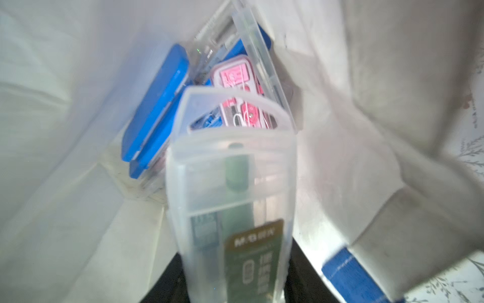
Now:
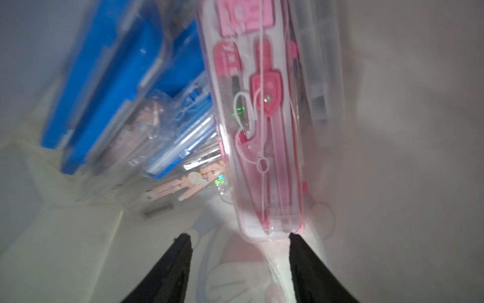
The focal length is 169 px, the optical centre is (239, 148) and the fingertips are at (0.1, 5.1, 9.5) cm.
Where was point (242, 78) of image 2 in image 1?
[236, 106]
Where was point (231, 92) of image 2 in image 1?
[231, 114]
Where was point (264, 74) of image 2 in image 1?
[247, 103]
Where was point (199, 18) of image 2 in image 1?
[212, 82]
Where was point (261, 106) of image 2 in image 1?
[248, 119]
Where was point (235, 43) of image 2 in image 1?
[231, 90]
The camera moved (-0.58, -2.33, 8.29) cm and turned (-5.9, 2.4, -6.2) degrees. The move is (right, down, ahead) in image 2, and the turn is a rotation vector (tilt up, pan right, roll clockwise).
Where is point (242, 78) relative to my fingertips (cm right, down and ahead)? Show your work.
In image 1: (236, 106)
Lens distortion: small
Without the rotation = (236, 106) rotated by (5.9, -2.4, 6.2) degrees = (234, 86)
Disparity in x = 234 - 242 = -8 px, too small to triangulate
Estimated depth ≈ 9.8 cm
Right of the camera ≈ 0.1 cm
Down from the camera ≈ -3.8 cm
Offset = (right, down, depth) - fingertips = (0.1, -3.8, 9.8) - (0.1, 5.1, 9.5) = (0.0, -8.9, 0.3) cm
Is that point where the fingertips would close? no
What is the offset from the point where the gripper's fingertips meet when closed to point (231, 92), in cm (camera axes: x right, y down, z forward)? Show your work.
In image 1: (231, 114)
Lens distortion: small
Without the rotation = (231, 114) rotated by (5.9, -2.4, 6.2) degrees = (228, 94)
Disparity in x = 228 - 231 = -3 px, too small to triangulate
Estimated depth ≈ 10.1 cm
Right of the camera ≈ -0.5 cm
Down from the camera ≈ -3.1 cm
Offset = (right, down, depth) - fingertips = (-0.5, -3.1, 10.1) - (0.1, 5.1, 9.5) = (-0.6, -8.2, 0.6) cm
Is that point where the fingertips would close? no
